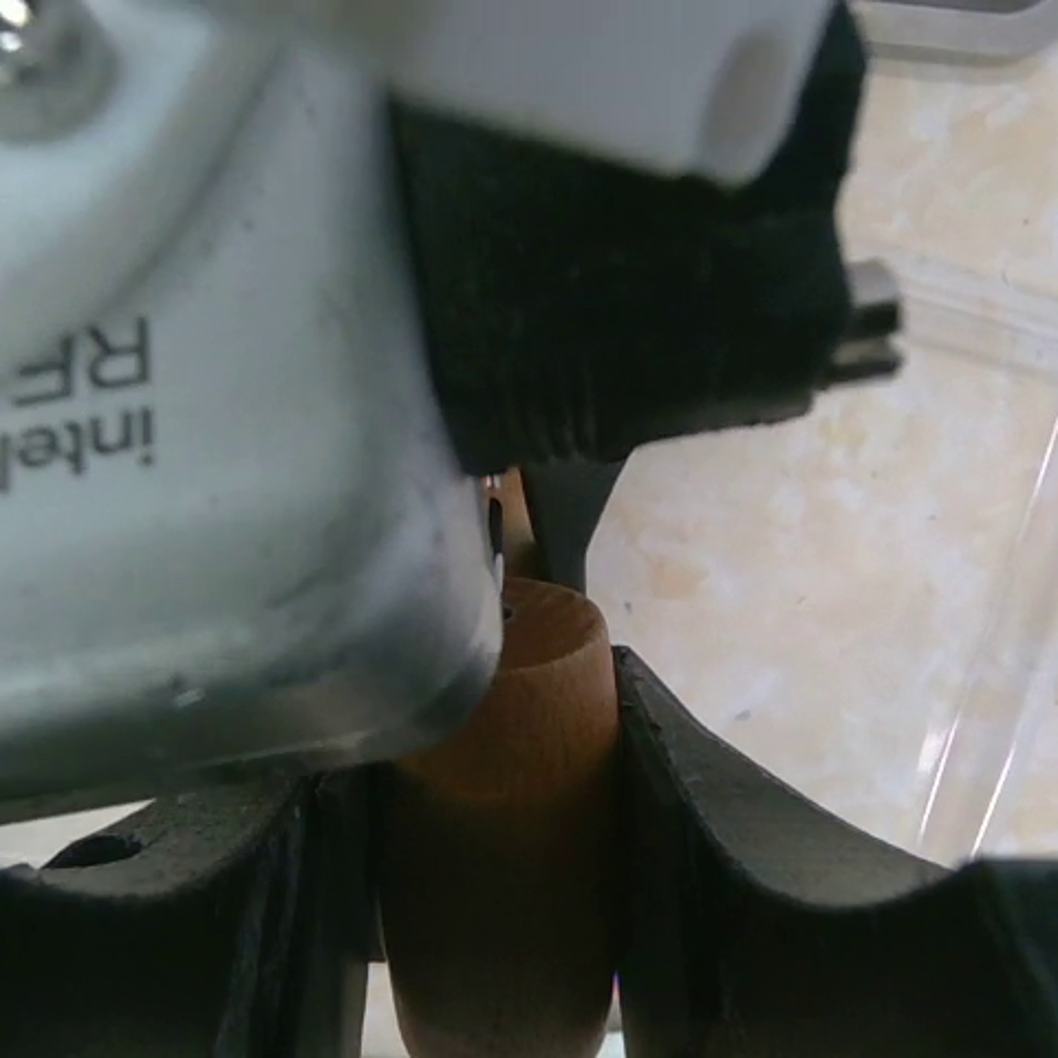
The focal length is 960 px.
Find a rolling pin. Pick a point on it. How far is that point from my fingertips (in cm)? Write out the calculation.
Where the fingertips would meet: pixel (497, 667), depth ≈ 14.9 cm
Rolling pin: pixel (499, 858), depth ≈ 10.1 cm
Forward = object depth - fingertip depth = 10.1 - 14.9 = -4.8 cm
Right of the fingertips ≈ 0.1 cm
Down from the fingertips ≈ 1.4 cm
Straight-line distance = √(forward² + right² + down²) = √((-4.8)² + 0.1² + 1.4²) = 5.0 cm
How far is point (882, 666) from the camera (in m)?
0.336
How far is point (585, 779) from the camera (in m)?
0.103
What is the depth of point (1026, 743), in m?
0.360
